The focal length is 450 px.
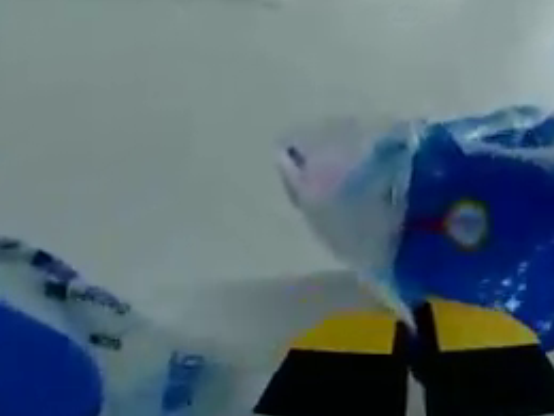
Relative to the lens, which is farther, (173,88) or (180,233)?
(173,88)

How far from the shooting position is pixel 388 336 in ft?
0.326

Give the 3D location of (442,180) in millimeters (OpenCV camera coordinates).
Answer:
(51, -8, 134)

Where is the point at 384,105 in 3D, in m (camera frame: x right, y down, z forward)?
(0.080, -0.076, 0.324)

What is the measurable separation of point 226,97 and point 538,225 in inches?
8.56

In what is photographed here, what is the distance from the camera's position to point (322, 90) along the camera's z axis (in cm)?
31.9

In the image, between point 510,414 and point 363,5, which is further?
point 363,5

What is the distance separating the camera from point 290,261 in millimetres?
233

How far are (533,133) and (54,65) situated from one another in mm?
298

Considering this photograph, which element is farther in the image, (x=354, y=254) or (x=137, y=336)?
(x=137, y=336)

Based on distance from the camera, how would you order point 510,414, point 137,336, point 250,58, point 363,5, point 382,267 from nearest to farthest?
point 510,414, point 382,267, point 137,336, point 250,58, point 363,5

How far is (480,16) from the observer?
46.7 cm

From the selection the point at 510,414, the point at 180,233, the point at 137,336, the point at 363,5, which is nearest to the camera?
the point at 510,414

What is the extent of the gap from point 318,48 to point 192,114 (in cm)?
13.4

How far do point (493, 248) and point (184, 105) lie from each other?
215mm

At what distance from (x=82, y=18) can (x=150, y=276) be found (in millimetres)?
226

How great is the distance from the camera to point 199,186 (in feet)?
0.820

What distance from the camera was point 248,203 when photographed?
0.249 m

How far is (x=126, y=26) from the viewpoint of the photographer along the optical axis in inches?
12.70

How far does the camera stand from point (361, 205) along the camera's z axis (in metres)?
0.134

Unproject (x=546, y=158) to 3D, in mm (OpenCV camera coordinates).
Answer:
(96, -15, 142)

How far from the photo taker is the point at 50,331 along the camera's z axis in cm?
17.4

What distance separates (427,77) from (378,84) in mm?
53
